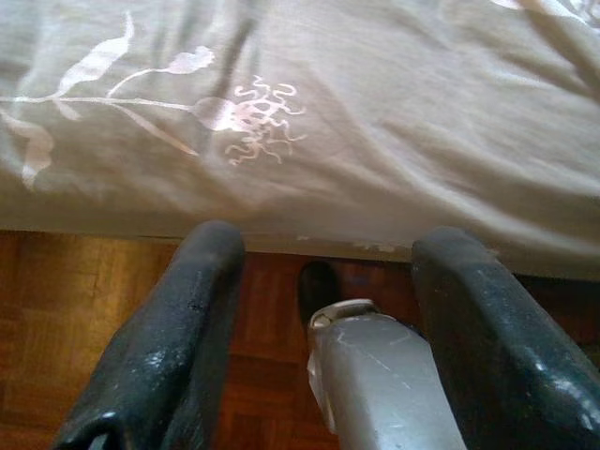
> depth from camera for pixel [389, 158]
A: 228 millimeters B: 110 millimeters
A: 228 millimeters
> Pixel [439, 217]: more than 100 millimeters from the lens or not?
A: Yes B: No
A: Yes
> I'd like the distance from the camera to pixel [313, 91].
A: 380 millimeters B: 231 millimeters
B: 231 millimeters
> Nearer to camera: pixel [175, 49], or pixel [441, 245]?
A: pixel [175, 49] B: pixel [441, 245]
B: pixel [441, 245]
> Looking at this photo, what's the depth of pixel [108, 52]?
A: 141 millimeters B: 239 millimeters C: 404 millimeters D: 84 millimeters
B: 239 millimeters
> What's the distance from my viewpoint to pixel [556, 217]?
A: 228 millimeters B: 88 millimeters C: 141 millimeters D: 369 millimeters
A: 228 millimeters
> Tell me how far it is between pixel [441, 245] and pixel [439, 217].
A: 156 millimeters B: 331 millimeters
A: 156 millimeters
